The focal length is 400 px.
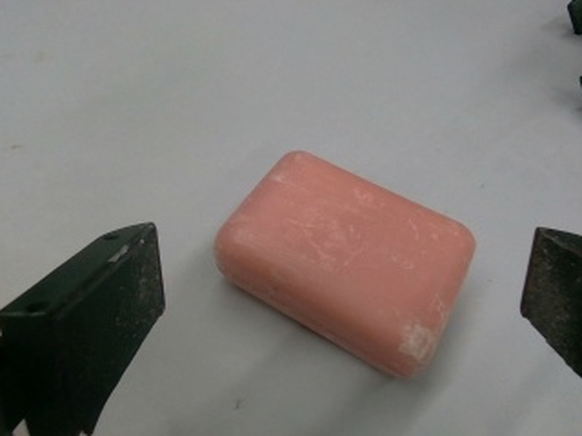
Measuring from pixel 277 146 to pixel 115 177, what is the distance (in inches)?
2.88

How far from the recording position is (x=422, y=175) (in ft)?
0.590

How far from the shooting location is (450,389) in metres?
0.128

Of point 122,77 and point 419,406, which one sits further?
point 122,77

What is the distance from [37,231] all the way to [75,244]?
0.057ft

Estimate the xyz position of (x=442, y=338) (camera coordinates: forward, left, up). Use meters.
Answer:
(0.137, -0.053, -0.043)

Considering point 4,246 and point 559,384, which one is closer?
point 559,384

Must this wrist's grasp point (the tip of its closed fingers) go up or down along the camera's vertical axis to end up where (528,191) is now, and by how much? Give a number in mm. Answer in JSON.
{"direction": "up", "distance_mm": 20}

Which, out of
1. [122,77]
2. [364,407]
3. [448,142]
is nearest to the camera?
[364,407]

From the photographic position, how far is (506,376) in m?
0.130

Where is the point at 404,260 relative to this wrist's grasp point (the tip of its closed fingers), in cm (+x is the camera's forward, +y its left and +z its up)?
(0.8, -2.2, -0.6)

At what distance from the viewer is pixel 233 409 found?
0.123 metres

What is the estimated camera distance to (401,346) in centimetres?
11.0

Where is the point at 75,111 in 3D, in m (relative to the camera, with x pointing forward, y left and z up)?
(0.197, 0.106, 0.053)

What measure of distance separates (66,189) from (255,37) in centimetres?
14.1

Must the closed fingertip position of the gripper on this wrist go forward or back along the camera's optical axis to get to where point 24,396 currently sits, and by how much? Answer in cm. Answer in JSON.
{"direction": "back", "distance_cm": 5.2}

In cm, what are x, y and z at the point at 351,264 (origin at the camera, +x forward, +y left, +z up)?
(12.0, -1.9, -1.4)

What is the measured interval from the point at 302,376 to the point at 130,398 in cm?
5.5

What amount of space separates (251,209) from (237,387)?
0.058 meters

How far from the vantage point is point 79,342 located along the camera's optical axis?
0.210 ft

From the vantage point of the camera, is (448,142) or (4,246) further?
(448,142)

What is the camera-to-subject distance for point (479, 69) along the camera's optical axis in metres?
0.228

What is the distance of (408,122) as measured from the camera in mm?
200

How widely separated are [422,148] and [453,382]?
0.108 meters

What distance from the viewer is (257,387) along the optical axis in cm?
12.7

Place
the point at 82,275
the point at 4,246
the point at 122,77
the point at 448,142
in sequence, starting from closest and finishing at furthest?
the point at 82,275, the point at 4,246, the point at 448,142, the point at 122,77

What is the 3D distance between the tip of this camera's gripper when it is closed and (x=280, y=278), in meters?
0.021
